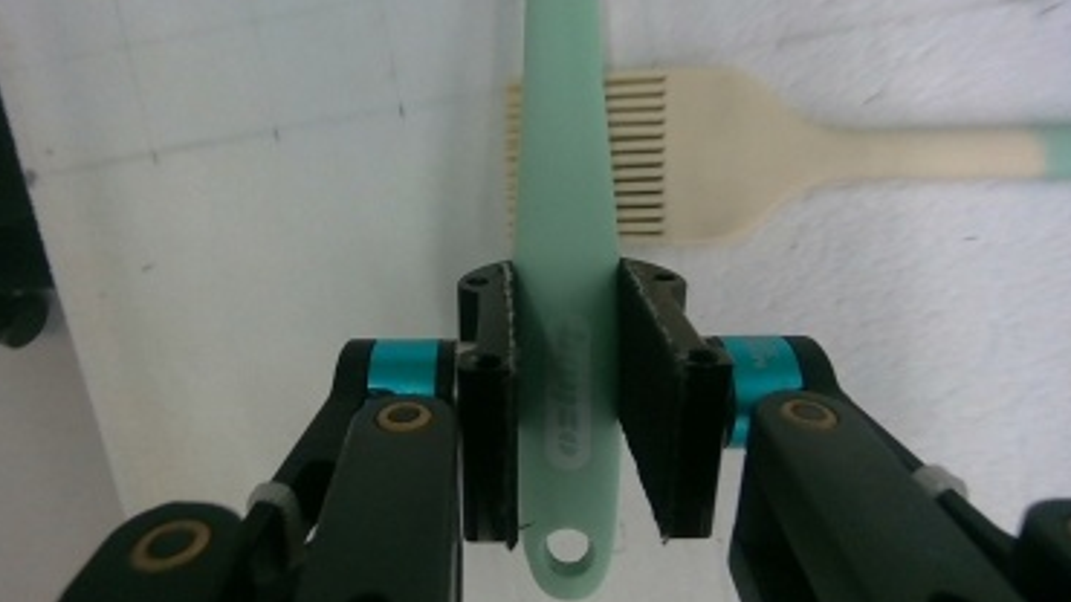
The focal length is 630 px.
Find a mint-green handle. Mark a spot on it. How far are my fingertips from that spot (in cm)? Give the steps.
Where the fingertips would meet: at (550, 327), depth ≈ 11.2 cm
Mint-green handle: at (565, 241), depth ≈ 9.4 cm
Forward = object depth - fingertip depth = 9.4 - 11.2 = -1.8 cm
Right of the fingertips ≈ 0.1 cm
Down from the fingertips ≈ -1.4 cm
Total distance = √(forward² + right² + down²) = √((-1.8)² + 0.1² + (-1.4)²) = 2.3 cm
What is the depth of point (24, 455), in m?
0.784
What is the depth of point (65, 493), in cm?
79.1
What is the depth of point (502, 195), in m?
0.119
